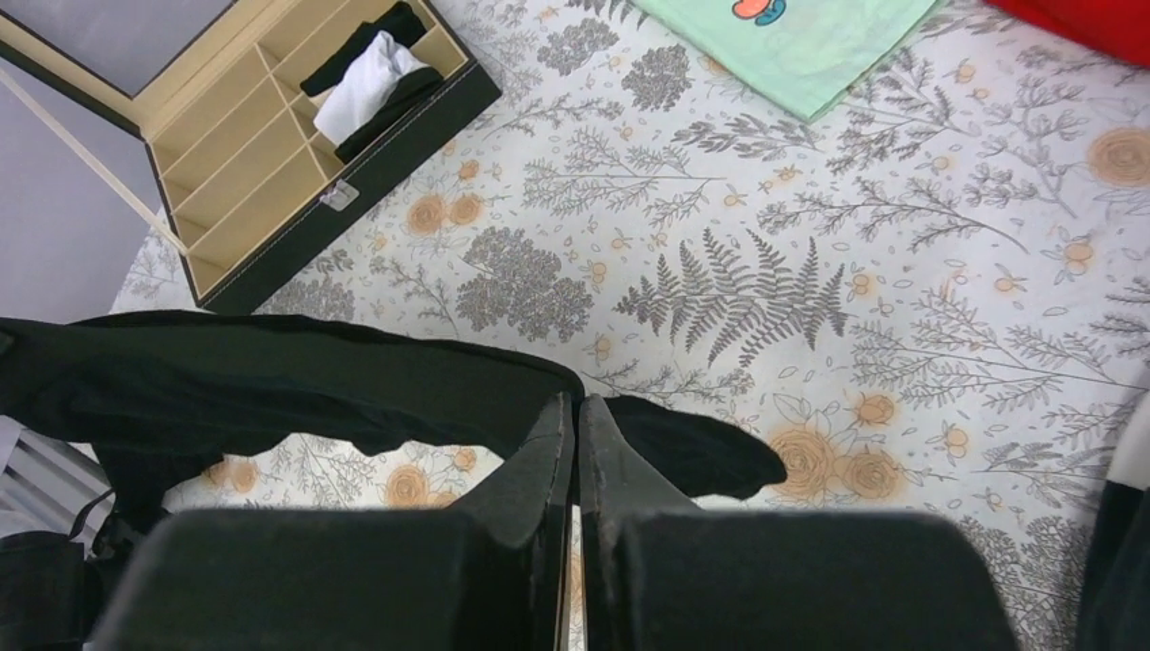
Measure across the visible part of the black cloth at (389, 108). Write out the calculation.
Physical size ≈ 11.1 cm
Edge pixels: (335, 153), (435, 71)
Size in pixels = √((435 - 335)² + (153 - 71)²) = 129 px
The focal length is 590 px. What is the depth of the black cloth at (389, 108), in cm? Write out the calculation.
Distance = focal length × physical size / size in pixels = 590 × 11.1 / 129 = 50.8 cm
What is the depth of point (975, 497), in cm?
32.6
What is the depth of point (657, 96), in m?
0.47
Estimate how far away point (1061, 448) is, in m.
0.32
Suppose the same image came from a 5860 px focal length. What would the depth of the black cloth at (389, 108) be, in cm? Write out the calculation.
Distance = focal length × physical size / size in pixels = 5860 × 11.1 / 129 = 504.2 cm
